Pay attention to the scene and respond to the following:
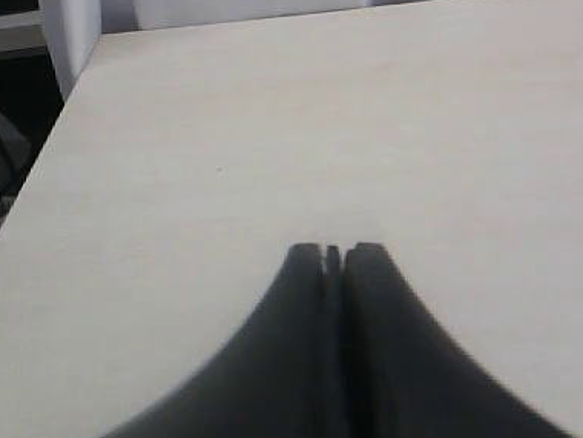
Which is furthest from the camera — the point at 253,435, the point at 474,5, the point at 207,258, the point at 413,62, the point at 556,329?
the point at 474,5

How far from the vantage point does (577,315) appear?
0.365 m

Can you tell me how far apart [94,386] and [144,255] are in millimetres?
89

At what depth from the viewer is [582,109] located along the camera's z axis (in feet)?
1.632

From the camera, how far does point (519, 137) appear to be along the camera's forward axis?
0.483 metres

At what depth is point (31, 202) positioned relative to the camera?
0.501m

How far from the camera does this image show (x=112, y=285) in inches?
16.96

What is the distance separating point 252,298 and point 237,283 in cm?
1.6

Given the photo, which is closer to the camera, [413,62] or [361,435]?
[361,435]

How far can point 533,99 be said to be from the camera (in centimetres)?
51.5

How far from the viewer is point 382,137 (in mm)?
504

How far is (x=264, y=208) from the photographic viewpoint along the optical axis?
1.519 ft

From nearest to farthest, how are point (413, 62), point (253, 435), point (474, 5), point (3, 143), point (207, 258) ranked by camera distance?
point (253, 435), point (207, 258), point (413, 62), point (474, 5), point (3, 143)

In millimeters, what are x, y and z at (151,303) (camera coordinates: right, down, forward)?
(-73, 44, 415)

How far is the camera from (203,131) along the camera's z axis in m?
0.539

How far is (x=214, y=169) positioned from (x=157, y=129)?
73mm

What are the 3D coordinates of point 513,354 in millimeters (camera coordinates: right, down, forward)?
(103, 62, 354)

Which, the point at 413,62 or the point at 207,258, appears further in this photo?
the point at 413,62

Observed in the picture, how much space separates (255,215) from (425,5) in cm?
30.7

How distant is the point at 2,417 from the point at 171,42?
14.81 inches

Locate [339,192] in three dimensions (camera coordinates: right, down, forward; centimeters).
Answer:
(3.0, -1.6, 46.4)

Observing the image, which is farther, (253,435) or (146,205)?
(146,205)
